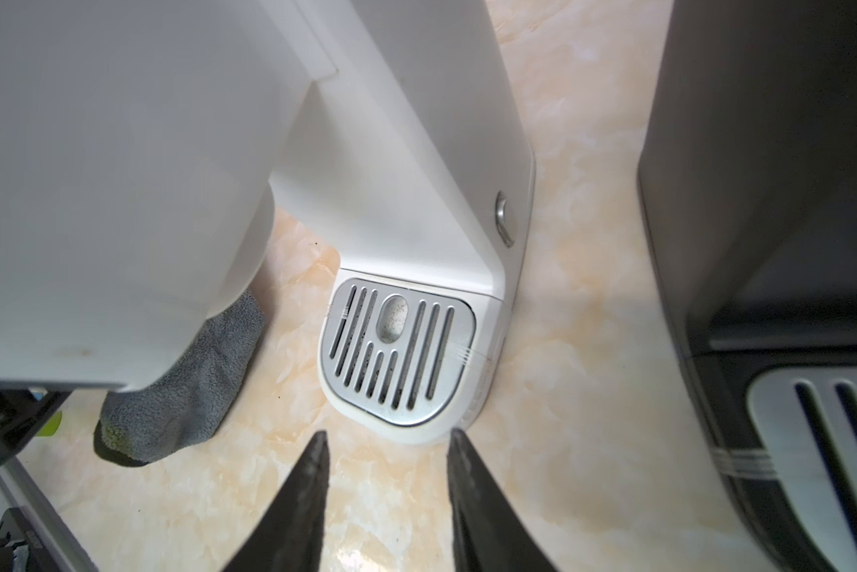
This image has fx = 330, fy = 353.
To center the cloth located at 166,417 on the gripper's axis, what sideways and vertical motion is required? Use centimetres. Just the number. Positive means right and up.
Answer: -17.2, -12.5
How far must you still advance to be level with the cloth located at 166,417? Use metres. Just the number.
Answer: 0.115
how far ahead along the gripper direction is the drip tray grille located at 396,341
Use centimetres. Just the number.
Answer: 9.2
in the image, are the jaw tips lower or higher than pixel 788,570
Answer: Higher
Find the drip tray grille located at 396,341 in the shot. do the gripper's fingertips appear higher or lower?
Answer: Lower
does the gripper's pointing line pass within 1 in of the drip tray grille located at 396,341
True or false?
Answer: False
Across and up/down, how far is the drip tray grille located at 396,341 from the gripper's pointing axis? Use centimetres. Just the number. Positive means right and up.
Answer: 0.4, -3.6
